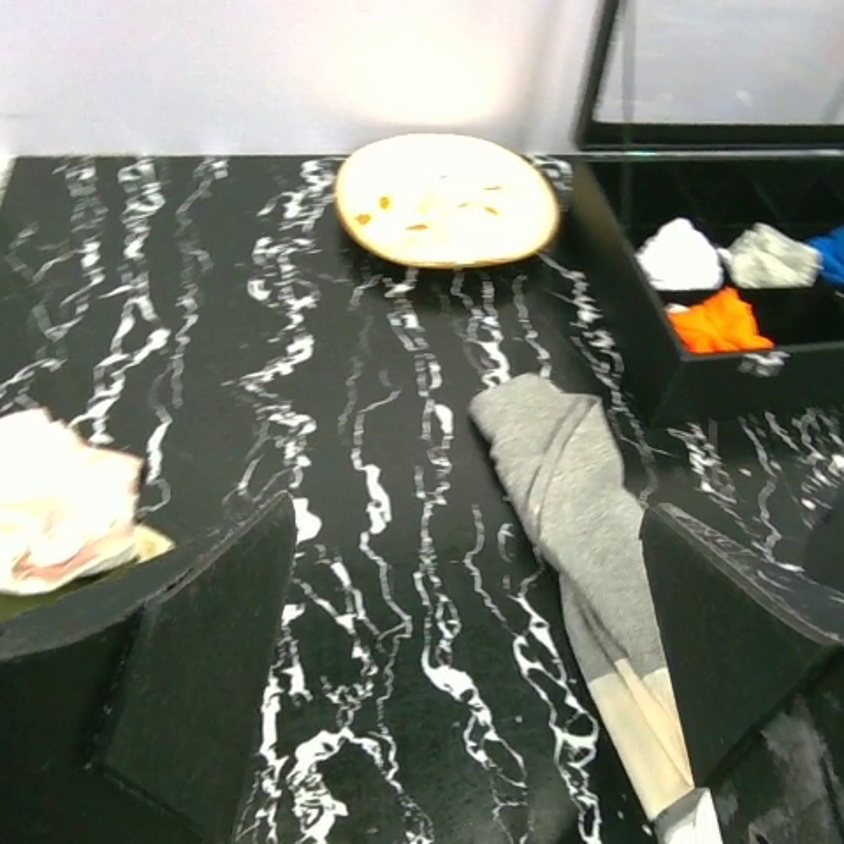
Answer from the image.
Q: Image-frame direction for moving the underwear @ (570, 484) into line with the gripper: left or right?
A) right
B) left
A: B
Q: Which way, right or left, should the black compartment box @ (795, 352) be shifted to be centred horizontally in the image?
A) right
B) left
A: B
Q: The crumpled pink-and-white cloth @ (21, 502) is the destination. Which way should the underwear @ (570, 484) be pushed: left or right?
A) left
B) right
A: A
